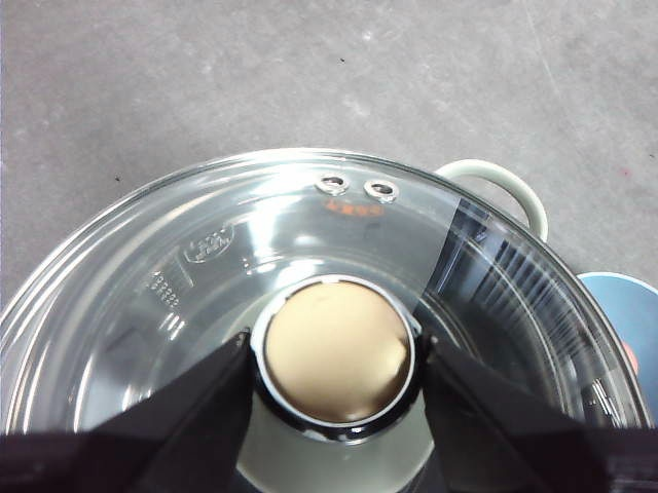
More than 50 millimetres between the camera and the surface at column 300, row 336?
Yep
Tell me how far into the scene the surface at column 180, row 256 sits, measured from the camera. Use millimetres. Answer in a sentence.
The surface at column 180, row 256 is at a depth of 223 millimetres.
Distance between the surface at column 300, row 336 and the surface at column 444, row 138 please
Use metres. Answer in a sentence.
Taking depth into account, the surface at column 300, row 336 and the surface at column 444, row 138 are 0.343 metres apart.
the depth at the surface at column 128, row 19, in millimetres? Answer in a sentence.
The surface at column 128, row 19 has a depth from the camera of 440 millimetres.
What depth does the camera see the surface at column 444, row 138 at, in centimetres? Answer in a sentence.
In this image, the depth of the surface at column 444, row 138 is roughly 41.5 centimetres.
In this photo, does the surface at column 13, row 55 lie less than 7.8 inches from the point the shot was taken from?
Nope
